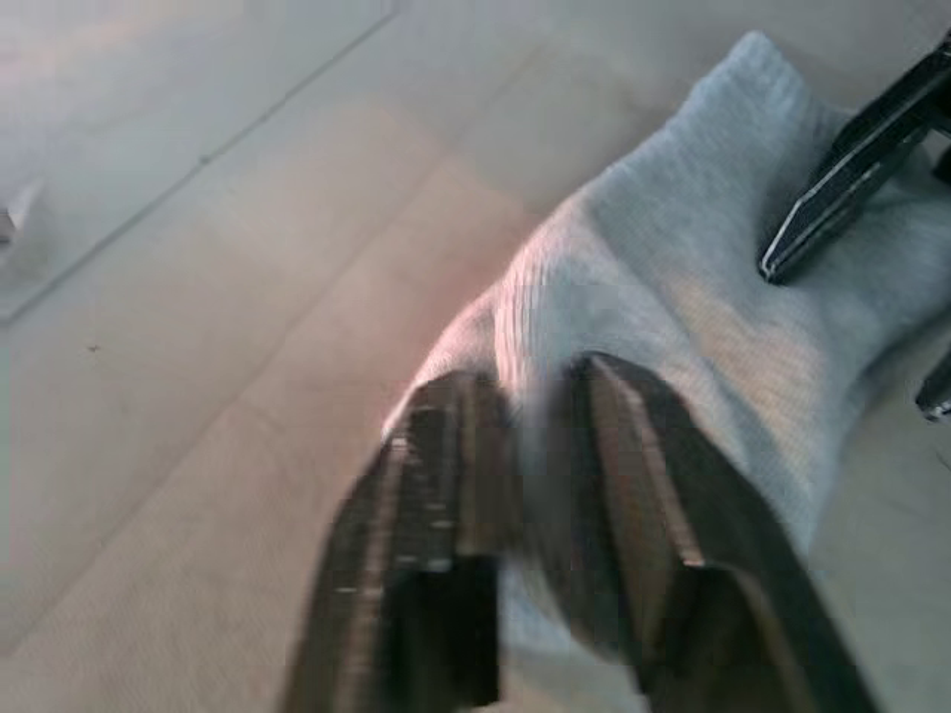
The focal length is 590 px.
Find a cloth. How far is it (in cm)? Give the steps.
Location: (639, 274)
Edge pixels: (531, 239), (822, 504)
Span in the image = √((822 − 531)² + (504 − 239)²) = 394 px
Actual span ≈ 7.7 cm
Distance from the camera = focal length × actual span ÷ span in the image = 590 × 7.7 ÷ 394 = 11.5 cm
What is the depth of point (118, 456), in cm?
9.7
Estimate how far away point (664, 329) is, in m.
0.110
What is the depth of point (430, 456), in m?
0.071
